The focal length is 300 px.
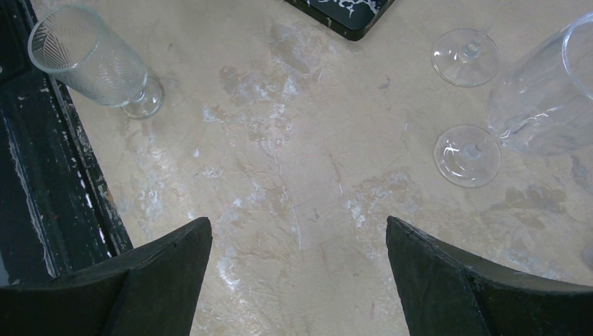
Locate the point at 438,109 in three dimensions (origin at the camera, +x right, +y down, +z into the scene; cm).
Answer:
(15.1, -6.9, 33.5)

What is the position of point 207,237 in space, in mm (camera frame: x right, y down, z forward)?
(-43, 30, 139)

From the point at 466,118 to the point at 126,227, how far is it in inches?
15.48

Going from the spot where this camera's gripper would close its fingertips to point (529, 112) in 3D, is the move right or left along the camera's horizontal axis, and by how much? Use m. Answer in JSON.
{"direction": "right", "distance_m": 0.139}

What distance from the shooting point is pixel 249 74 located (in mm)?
364

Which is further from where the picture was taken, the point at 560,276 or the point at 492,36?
the point at 492,36

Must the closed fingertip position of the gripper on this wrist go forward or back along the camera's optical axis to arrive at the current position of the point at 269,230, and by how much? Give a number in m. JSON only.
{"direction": "forward", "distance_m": 0.172}

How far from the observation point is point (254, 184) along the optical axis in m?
0.333

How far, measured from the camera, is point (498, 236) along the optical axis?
0.300 meters

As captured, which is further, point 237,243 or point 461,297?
point 237,243

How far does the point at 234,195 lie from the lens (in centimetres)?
33.2

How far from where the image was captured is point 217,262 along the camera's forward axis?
1.043 ft

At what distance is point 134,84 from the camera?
30.9cm

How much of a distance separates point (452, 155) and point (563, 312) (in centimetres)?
30.0

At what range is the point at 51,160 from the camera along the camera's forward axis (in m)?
0.364

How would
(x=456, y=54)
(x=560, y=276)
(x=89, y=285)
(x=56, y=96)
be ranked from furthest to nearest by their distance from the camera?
(x=56, y=96), (x=456, y=54), (x=560, y=276), (x=89, y=285)

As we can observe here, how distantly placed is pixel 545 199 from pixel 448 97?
0.142m

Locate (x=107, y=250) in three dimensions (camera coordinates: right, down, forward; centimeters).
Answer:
(-21.6, 8.7, 33.4)

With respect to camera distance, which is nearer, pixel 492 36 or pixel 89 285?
pixel 89 285

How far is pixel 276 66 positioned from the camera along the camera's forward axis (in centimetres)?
36.4

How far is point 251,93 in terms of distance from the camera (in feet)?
1.177

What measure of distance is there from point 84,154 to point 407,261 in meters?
0.395

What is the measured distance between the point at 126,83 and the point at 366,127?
251mm

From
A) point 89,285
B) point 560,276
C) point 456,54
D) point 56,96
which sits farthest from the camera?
point 56,96

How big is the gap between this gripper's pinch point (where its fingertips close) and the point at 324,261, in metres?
0.175

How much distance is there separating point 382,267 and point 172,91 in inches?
12.37

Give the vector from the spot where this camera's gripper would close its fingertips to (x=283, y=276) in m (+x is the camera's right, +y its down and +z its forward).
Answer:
(-0.017, 0.080, 0.161)
